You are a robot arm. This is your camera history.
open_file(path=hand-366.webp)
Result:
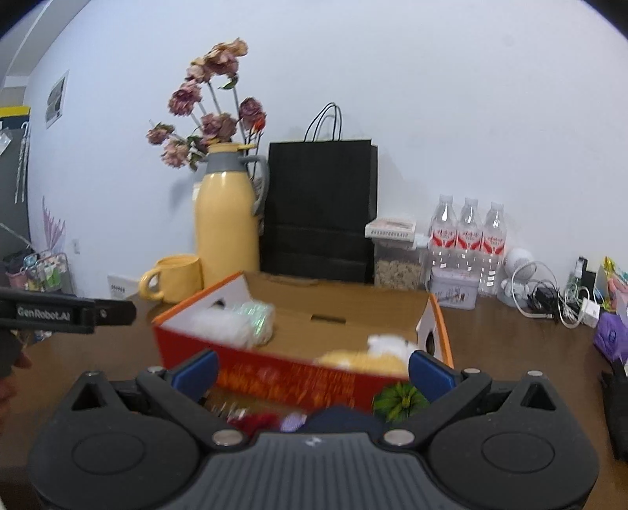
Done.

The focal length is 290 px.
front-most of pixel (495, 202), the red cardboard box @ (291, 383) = red cardboard box @ (291, 383)
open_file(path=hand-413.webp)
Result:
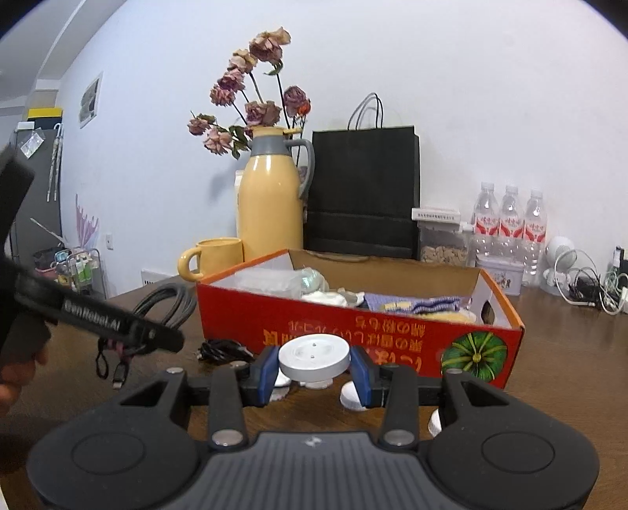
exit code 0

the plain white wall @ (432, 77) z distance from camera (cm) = 55.1
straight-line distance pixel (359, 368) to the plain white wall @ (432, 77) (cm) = 75.4
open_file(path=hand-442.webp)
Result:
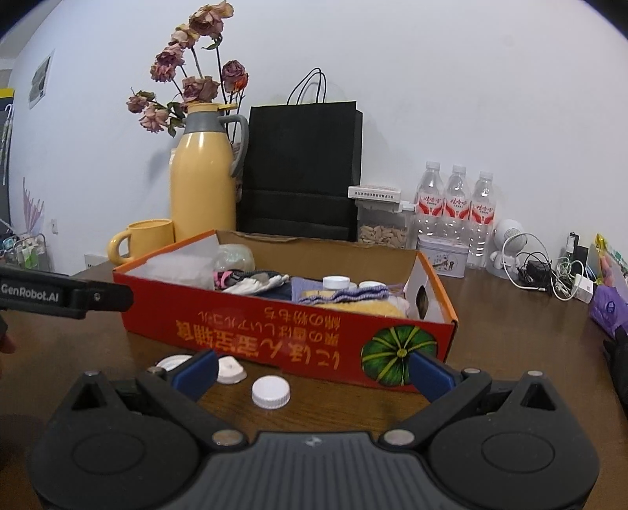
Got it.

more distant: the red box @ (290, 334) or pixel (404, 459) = red box @ (290, 334)
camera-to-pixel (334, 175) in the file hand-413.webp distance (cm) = 63.7
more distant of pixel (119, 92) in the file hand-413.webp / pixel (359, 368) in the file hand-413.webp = pixel (119, 92) in the file hand-413.webp
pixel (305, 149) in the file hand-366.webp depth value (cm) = 60.4
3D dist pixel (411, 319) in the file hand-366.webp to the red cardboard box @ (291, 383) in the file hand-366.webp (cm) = 25.5
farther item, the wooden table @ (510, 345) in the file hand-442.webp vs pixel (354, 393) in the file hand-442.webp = wooden table @ (510, 345) in the file hand-442.webp
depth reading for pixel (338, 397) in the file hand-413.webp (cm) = 23.2
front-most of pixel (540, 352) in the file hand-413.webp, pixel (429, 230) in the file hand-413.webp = pixel (540, 352) in the file hand-413.webp
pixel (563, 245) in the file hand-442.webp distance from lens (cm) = 53.5
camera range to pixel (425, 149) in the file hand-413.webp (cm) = 61.8
